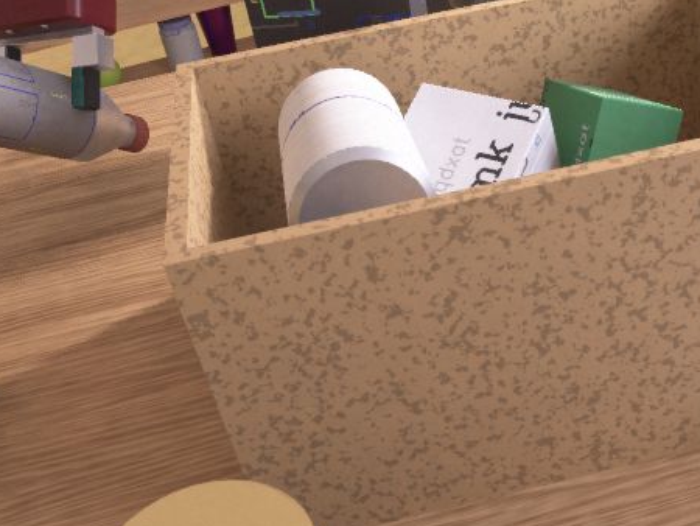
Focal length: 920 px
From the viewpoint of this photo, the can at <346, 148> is 387 mm away.
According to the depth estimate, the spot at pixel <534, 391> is 407 mm from the camera.
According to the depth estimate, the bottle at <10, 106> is 646 mm from the camera.
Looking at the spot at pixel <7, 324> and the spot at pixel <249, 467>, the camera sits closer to the spot at pixel <249, 467>.
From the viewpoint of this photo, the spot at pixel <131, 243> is 712 mm away.
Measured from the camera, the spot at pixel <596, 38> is 524 mm away.
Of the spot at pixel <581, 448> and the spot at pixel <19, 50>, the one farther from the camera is the spot at pixel <19, 50>.
